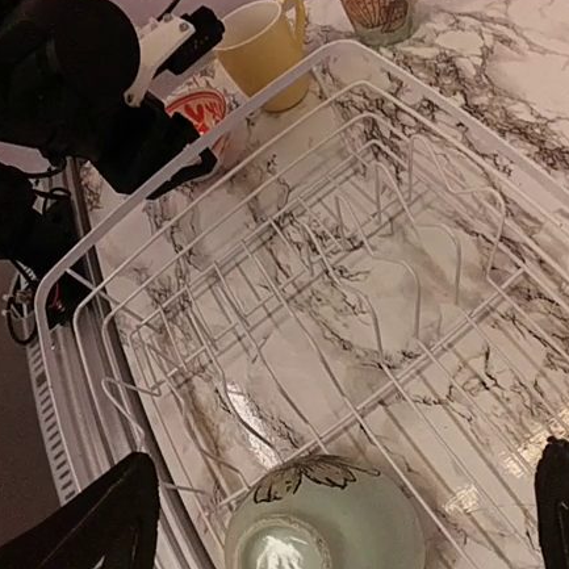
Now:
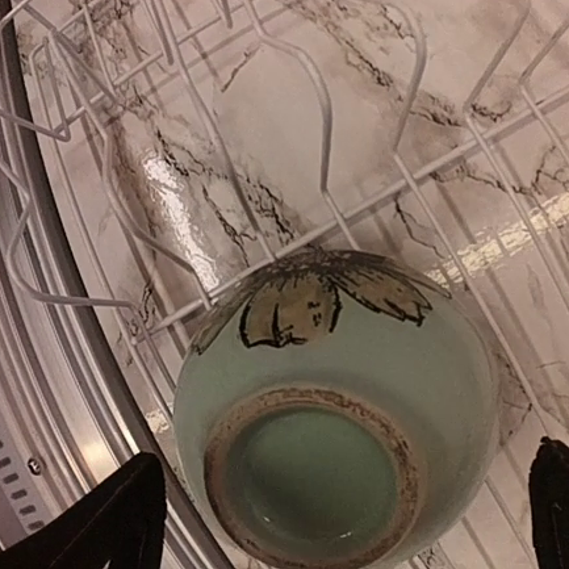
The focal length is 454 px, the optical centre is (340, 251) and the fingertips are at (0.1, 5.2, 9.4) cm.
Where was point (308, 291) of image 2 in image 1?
[287, 476]
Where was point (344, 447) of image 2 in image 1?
[294, 545]
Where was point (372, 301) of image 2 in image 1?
[318, 479]
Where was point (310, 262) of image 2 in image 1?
[296, 462]
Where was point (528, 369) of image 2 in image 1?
[459, 517]
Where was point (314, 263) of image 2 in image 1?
[298, 463]
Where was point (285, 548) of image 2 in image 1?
out of view
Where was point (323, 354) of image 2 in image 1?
[288, 503]
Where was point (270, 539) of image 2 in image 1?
out of view
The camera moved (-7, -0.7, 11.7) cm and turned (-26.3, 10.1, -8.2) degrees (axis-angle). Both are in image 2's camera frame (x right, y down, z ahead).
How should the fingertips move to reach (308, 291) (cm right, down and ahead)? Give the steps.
Match in image 1: (287, 476)
Lens distortion: too large to triangulate
Depth ≈ 12.2 cm
Right of the camera = (x - centre x) * depth / focal length = (308 - 340) * 12.2 / 454 = -0.9 cm
Down from the camera = (y - centre y) * depth / focal length = (291 - 251) * 12.2 / 454 = 1.1 cm
From the fingertips = (right, down, depth) - fingertips = (-0.9, 1.1, 12.2) - (0.1, 5.2, 9.4) = (-1.0, -4.1, 2.8) cm
Between the fingers? no
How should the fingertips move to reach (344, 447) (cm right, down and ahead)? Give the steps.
Match in image 1: (294, 545)
Lens distortion: too large to triangulate
Depth ≈ 9.5 cm
Right of the camera ≈ 0.1 cm
Down from the camera ≈ 4.4 cm
From the fingertips = (right, down, depth) - fingertips = (0.1, 4.4, 9.5) - (0.1, 5.2, 9.4) = (0.0, -0.8, 0.1) cm
Between the fingers? yes
